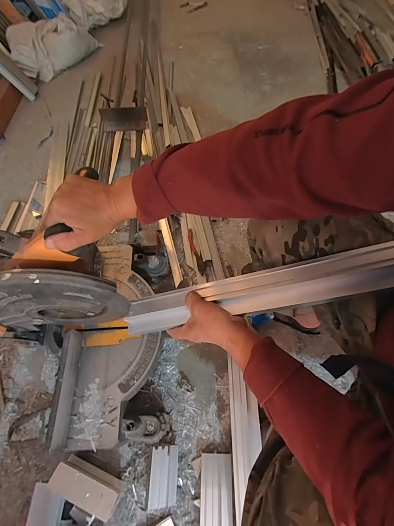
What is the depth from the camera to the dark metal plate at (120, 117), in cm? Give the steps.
Opposite edges: (101, 119), (147, 117)
True span across the line of sight ≈ 18.2 cm
Span in the image = √((147 - 101)² + (119 - 117)²) = 46 px
Focal length ≈ 260 px
Distance = focal length · true span / span in the image = 260 · 18.2 / 46 = 102.9 cm
